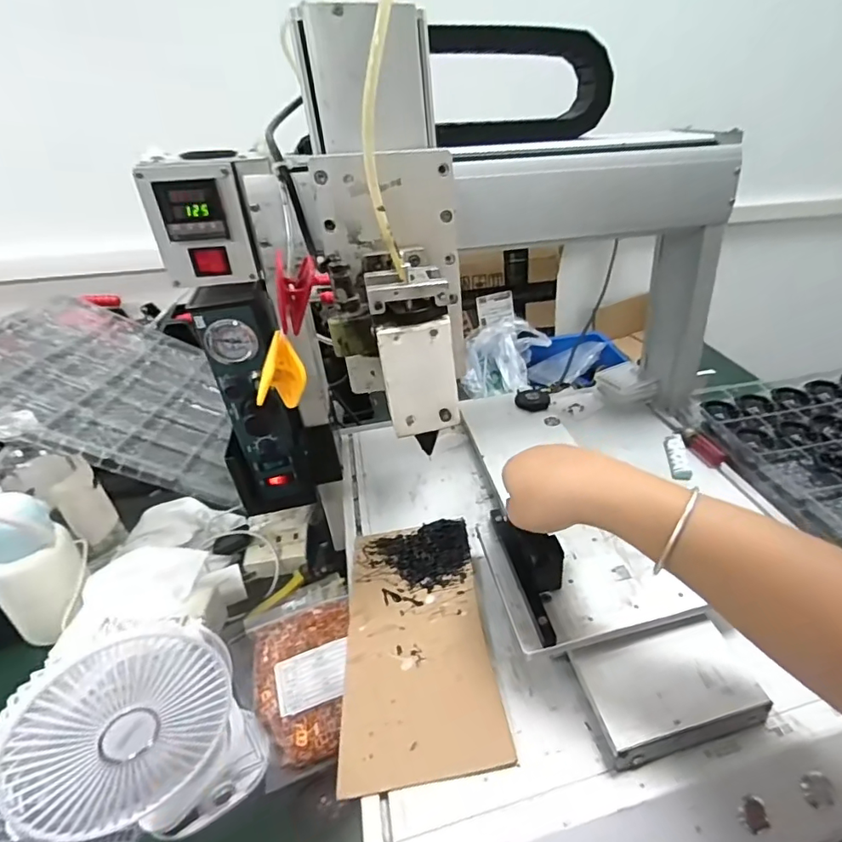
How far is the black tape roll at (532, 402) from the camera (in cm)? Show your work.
Endpoints: (514, 402), (550, 397)
Real span: about 5.2 cm
Apparent span = sqrt((550 - 514)^2 + (402 - 397)^2) = 36 px
Focal length: about 530 px
Distance = focal length * real span / apparent span = 530 * 5.2 / 36 = 76.6 cm
